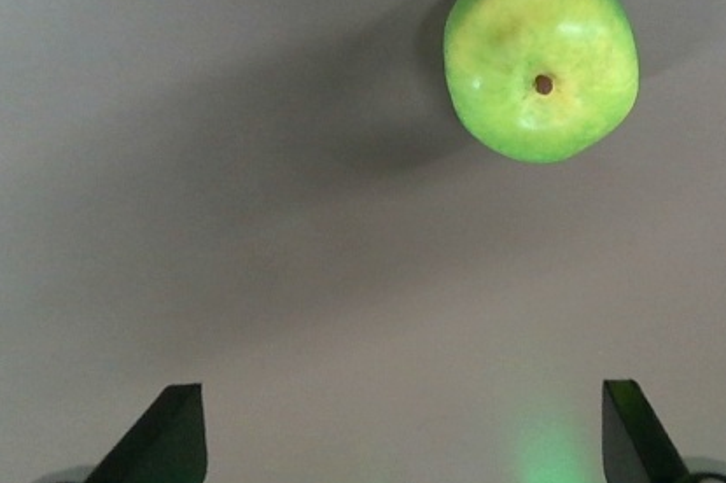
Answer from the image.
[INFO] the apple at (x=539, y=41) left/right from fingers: Right by 5 cm
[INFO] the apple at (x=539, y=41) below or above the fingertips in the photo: Above
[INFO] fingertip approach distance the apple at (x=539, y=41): 10 cm
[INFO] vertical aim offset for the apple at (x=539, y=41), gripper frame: Up by 9 cm
